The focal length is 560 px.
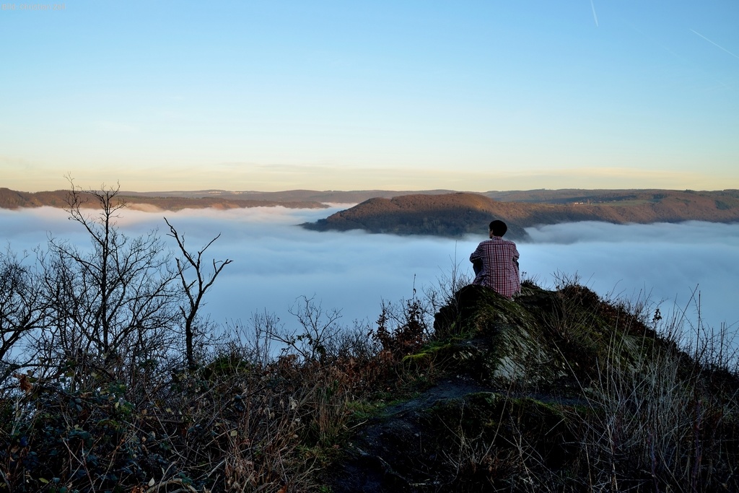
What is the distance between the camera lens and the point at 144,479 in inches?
134

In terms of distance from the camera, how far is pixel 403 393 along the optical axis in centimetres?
656

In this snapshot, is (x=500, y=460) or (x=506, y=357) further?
(x=506, y=357)

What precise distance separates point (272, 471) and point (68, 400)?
4.78 ft

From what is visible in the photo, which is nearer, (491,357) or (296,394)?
(296,394)

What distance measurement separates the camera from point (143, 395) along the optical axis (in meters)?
4.20

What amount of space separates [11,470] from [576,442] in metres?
3.97

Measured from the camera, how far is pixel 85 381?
4000 millimetres

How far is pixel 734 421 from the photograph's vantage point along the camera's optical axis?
14.5ft

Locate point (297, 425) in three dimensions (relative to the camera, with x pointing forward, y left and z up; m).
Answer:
(4.71, 0.61, -1.51)

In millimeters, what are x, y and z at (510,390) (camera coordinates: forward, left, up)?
(5441, -1380, -1412)

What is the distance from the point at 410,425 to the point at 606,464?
1777 millimetres

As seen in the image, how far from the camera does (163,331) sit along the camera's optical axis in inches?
850

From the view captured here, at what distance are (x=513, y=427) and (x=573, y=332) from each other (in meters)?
3.93

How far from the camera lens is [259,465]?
3982mm

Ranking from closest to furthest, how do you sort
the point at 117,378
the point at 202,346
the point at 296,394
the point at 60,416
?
the point at 60,416 < the point at 117,378 < the point at 296,394 < the point at 202,346

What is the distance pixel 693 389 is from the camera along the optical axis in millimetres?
3939

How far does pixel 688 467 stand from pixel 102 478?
11.5 feet

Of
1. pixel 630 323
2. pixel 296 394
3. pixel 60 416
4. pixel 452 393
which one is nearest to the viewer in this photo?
pixel 60 416

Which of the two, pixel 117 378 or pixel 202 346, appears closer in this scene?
pixel 117 378

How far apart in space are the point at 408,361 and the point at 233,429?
373cm

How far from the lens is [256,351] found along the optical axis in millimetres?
5867

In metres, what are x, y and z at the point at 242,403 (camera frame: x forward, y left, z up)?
(4.39, 1.01, -1.24)
